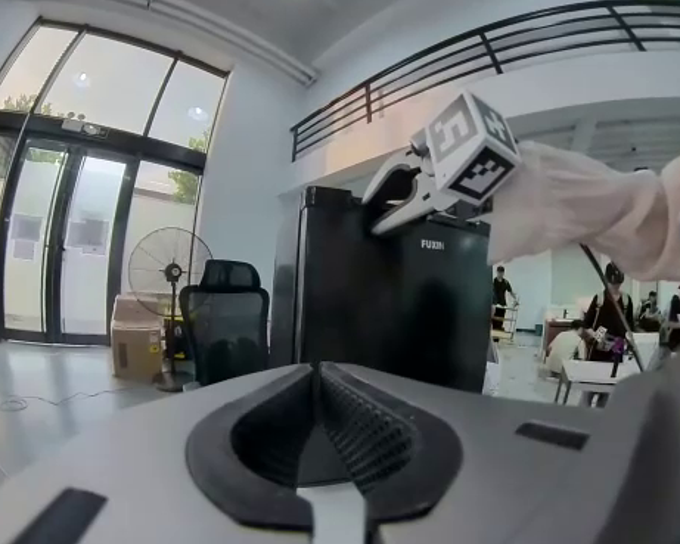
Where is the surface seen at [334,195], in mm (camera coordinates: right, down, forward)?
(-8, -111, 309)

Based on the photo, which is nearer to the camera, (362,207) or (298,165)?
(362,207)

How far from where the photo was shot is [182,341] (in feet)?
7.111

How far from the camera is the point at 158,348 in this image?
5.709ft

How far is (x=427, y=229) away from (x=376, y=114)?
9.452 ft

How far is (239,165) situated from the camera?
2.952 m

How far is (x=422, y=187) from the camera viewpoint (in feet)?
0.800

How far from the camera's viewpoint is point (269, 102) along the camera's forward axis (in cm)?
319.4

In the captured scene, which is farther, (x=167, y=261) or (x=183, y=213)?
(x=183, y=213)

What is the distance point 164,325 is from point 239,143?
278.7cm

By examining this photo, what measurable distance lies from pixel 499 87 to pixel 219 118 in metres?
3.556

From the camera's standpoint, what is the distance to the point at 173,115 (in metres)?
2.283

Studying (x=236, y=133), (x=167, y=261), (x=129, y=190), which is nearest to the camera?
(x=167, y=261)

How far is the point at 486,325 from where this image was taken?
1.400 ft

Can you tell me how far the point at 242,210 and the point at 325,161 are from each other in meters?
1.405

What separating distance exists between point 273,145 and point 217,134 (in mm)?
973

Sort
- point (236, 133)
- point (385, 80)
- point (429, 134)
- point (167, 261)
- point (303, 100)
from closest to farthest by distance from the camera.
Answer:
point (429, 134)
point (167, 261)
point (385, 80)
point (236, 133)
point (303, 100)

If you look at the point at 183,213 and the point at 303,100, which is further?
the point at 303,100

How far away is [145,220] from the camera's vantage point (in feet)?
7.266

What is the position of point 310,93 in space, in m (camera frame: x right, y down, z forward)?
(-0.504, -3.399, 3.475)

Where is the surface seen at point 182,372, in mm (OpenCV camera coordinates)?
(-1626, 1085, 1907)

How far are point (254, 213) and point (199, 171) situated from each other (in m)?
1.028

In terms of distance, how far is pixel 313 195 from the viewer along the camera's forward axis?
0.302 m
